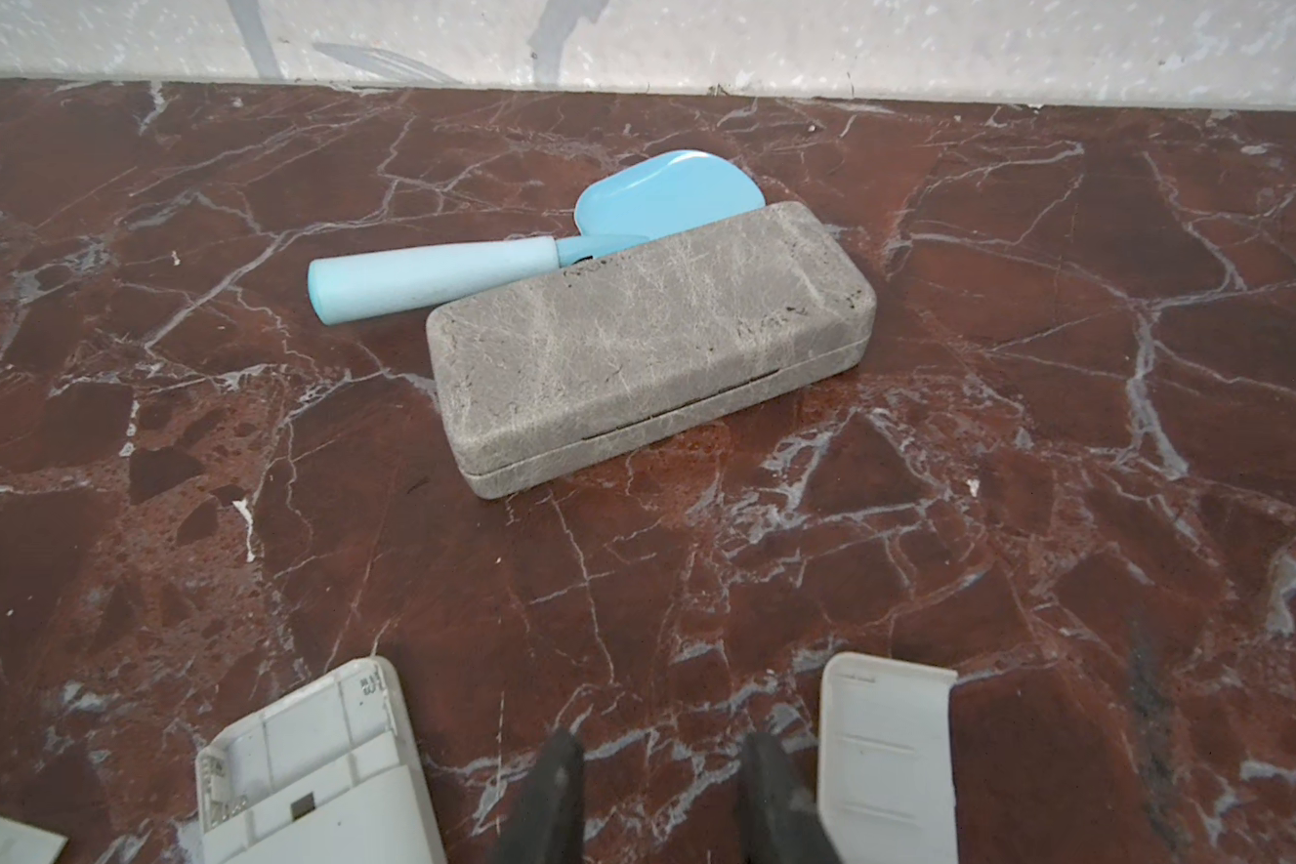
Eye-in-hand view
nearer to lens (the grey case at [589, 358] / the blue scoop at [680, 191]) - the grey case
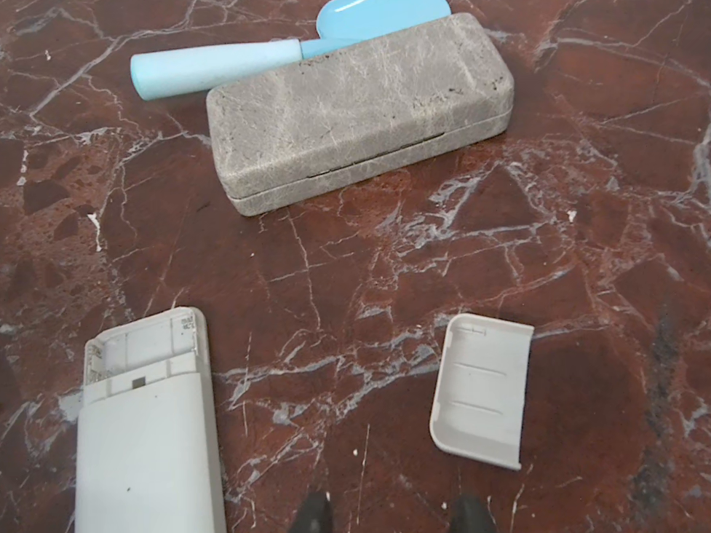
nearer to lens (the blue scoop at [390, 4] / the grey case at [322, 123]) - the grey case
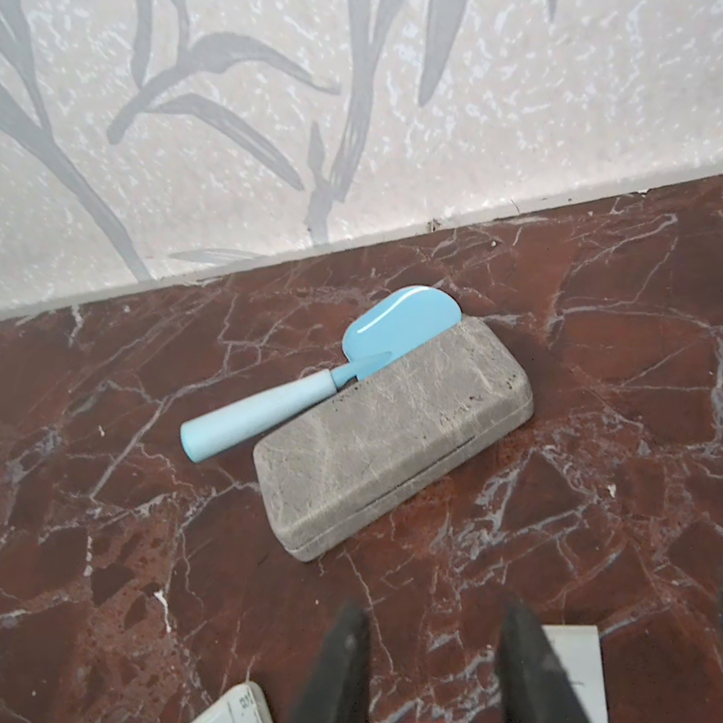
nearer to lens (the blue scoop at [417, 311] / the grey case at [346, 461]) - the grey case
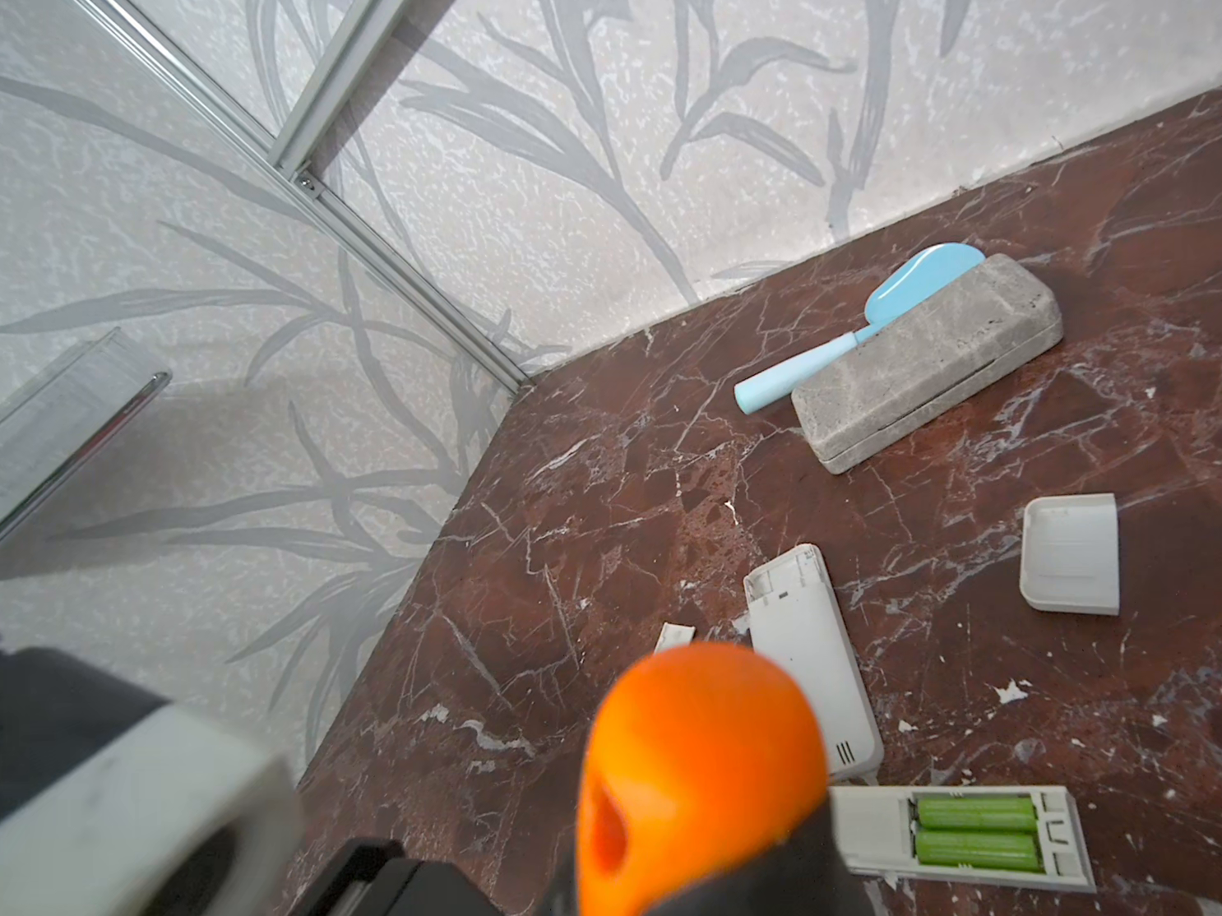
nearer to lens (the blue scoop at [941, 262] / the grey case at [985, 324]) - the grey case
